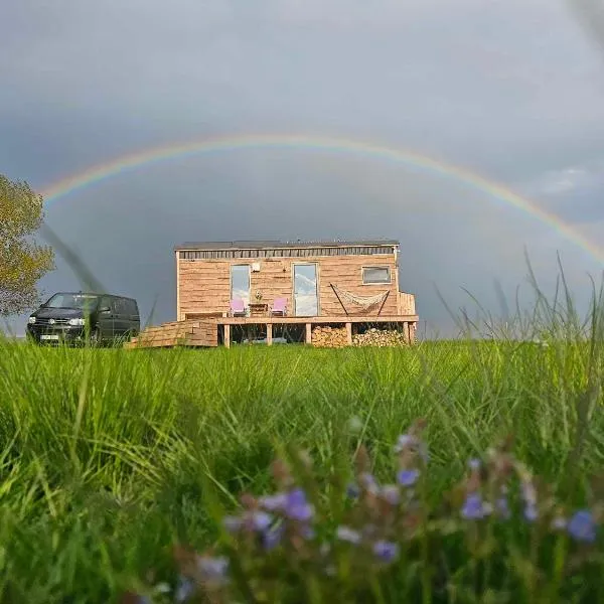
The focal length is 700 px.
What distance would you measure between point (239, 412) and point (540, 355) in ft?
4.53

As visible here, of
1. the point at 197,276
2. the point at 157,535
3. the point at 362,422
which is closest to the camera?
the point at 157,535

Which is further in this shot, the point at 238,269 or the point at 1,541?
the point at 238,269

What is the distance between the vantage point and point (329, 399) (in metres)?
3.68

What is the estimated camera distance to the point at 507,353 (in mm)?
3219

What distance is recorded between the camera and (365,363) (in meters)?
4.64

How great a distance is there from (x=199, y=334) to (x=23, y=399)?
13940 millimetres

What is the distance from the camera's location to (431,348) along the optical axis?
197 inches

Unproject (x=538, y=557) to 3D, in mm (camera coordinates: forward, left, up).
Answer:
(1375, -467, -505)

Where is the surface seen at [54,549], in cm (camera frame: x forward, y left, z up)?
(177, 63, -63)

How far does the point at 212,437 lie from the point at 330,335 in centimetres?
1890

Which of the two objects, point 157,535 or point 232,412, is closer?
point 157,535

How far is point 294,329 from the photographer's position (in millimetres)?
23312

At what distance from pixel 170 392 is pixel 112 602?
179cm

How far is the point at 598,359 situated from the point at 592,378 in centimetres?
21

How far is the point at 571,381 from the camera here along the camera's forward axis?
2793 mm

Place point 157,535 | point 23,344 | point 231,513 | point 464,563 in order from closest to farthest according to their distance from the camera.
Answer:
point 464,563 < point 157,535 < point 231,513 < point 23,344

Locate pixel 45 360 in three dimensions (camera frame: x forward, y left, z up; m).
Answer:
(3.50, 1.29, -0.30)

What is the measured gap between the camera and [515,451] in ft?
7.18

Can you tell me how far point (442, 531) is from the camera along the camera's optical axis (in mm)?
1124

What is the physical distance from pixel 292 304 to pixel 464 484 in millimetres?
23505

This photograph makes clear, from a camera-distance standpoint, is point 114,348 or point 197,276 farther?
point 197,276

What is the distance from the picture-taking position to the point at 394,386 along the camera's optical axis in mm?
3799
